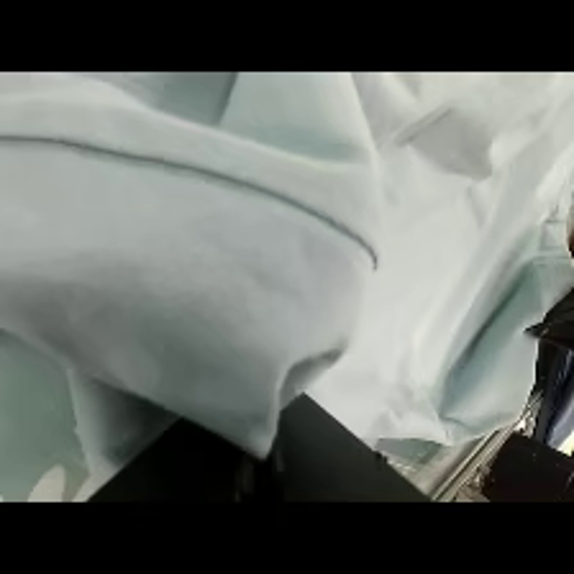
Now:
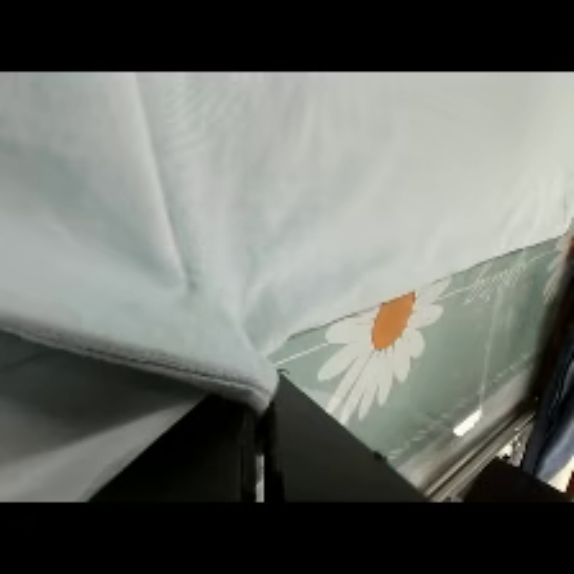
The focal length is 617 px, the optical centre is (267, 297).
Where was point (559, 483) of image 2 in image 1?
[567, 448]
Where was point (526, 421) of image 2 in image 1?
[536, 399]
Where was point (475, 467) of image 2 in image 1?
[497, 442]
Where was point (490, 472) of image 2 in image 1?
[510, 445]
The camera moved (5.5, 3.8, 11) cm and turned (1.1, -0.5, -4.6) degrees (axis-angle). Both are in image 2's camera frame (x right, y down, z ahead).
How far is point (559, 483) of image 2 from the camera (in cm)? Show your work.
In image 1: (567, 448)
Lens distortion: small
Without the rotation = (567, 448) rotated by (-1.1, 0.5, 4.6) degrees = (562, 485)
Shift in x = 562 - 559 = 3 px, too small to triangulate
Estimated depth ≈ 77.0 cm
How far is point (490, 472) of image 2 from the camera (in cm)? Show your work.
In image 1: (510, 445)
Lens distortion: small
Without the rotation = (510, 445) rotated by (-1.1, 0.5, 4.6) degrees = (504, 478)
Shift in x = 504 - 490 = 14 px
Pixels from centre = 504 - 267 = 237 px
Depth = (focal length * move right - pixels from centre * move ahead) / shift = (617 * 5.5 - 237 * 11) / 14 = (3393.5 - 2607) / 14 = 786.5 / 14 = 56.2 cm
